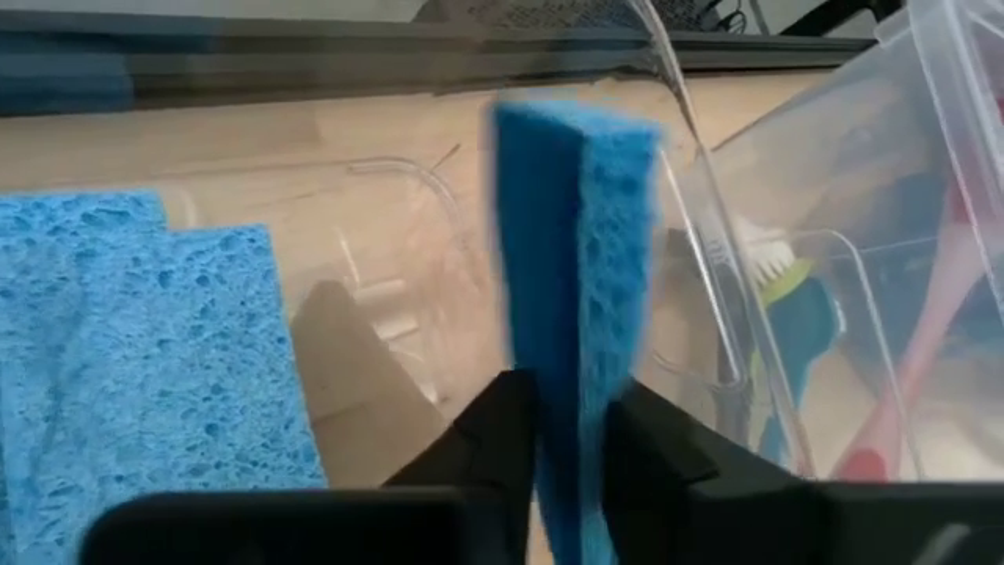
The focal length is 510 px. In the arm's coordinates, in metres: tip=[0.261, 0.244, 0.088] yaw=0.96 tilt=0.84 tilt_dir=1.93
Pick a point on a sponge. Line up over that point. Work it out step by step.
Sponge: at (579, 269)
Going straight down, the gripper lands at: (404, 405)
Error right in the picture ≈ -0.017 m (as if seen from straight overhead; perspective puts the point's pixel right of the landing spot)
Error up in the picture ≈ 0.012 m
Picture right, in the arm's axes = (cos(yaw), sin(yaw)) = (cos(0.96), sin(0.96)) = (0.574, 0.819)
Picture up, in the arm's axes = (-sin(yaw), cos(yaw)) = (-0.819, 0.574)
Move = error right * picture right + error up * picture up = -0.017 * (0.574, 0.819) + 0.012 * (-0.819, 0.574) = (-0.020, -0.007) m
Target = tip + move = (0.261, 0.244) + (-0.020, -0.007) = (0.241, 0.237) m
Length of the move = sqrt((-0.020)^2 + (-0.007)^2) = 0.021 m
Lined up before moving (within 0.02 m)? 0.021 >= 0.02, so no
